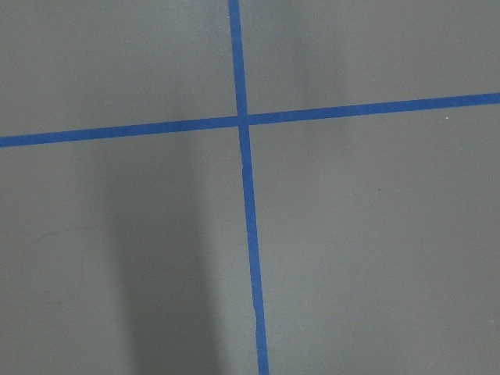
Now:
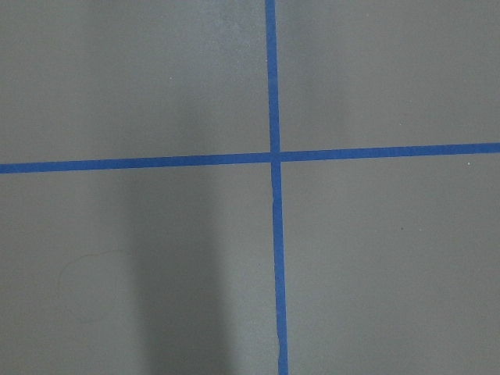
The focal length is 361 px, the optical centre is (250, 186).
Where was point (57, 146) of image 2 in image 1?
[11, 119]
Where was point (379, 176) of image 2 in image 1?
[353, 136]
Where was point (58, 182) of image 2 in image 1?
[15, 158]
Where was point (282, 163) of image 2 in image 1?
[250, 127]
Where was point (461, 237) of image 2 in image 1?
[441, 196]
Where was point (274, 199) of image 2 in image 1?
[244, 165]
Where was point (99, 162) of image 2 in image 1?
[57, 134]
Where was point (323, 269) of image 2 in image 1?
[299, 236]
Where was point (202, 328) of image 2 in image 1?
[175, 303]
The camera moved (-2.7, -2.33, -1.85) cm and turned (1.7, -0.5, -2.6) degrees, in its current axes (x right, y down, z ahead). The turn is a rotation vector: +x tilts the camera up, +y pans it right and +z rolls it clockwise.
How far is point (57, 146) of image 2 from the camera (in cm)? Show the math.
Match in image 1: (11, 119)
Lens distortion: small
Corrected for the turn = (11, 119) rotated by (-1.7, 0.5, 2.6) degrees = (20, 120)
Parallax in x = 20 − 57 = -37 px
Pixels from centre = 20 − 250 = -230 px
Depth = (focal length × move right − pixels from centre × move ahead) / parallax = (361 × (-2.7) − (-230) × (-1.85)) / (-37) = (-974.7 − 425.5) / (-37) = -1400.2 / (-37) = 37.8 cm
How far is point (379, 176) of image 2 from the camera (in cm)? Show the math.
Match in image 1: (353, 136)
Lens distortion: small
Corrected for the turn = (353, 136) rotated by (-1.7, 0.5, 2.6) degrees = (358, 152)
Parallax in y = 152 − 176 = -24 px
Pixels from centre = 152 − 186 = -34 px
Depth = (focal length × move down − pixels from centre × move ahead) / parallax = (361 × (-2.33) − (-34) × (-1.85)) / (-24) = (-841.13 − 62.9) / (-24) = -904.03 / (-24) = 37.7 cm
